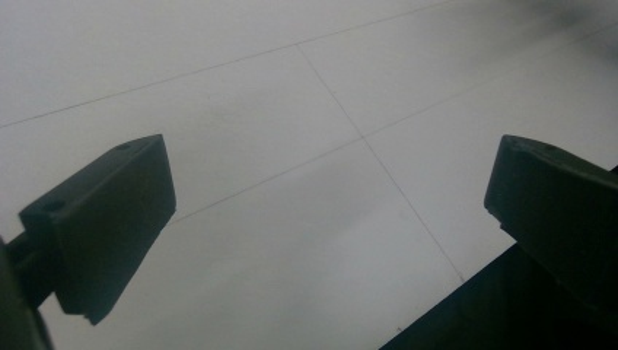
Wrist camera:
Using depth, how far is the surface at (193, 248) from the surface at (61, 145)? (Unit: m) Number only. 0.096
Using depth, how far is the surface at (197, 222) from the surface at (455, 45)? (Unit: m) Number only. 0.257
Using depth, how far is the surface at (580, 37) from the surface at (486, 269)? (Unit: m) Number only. 0.288
